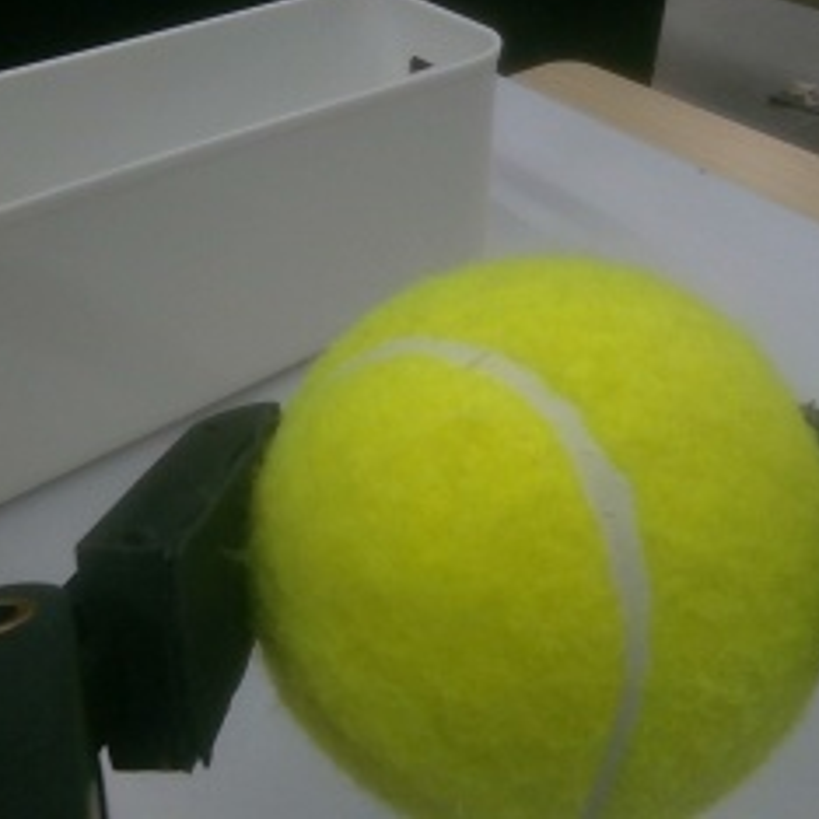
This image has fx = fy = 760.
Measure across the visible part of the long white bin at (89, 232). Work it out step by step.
True size ≈ 13.0 cm
Edges: (49, 63), (140, 433)
Apparent size = √((140 - 49)² + (433 - 63)²) = 381 px
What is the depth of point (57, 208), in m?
0.193
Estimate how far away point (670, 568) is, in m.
0.067
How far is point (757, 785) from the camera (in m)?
0.177
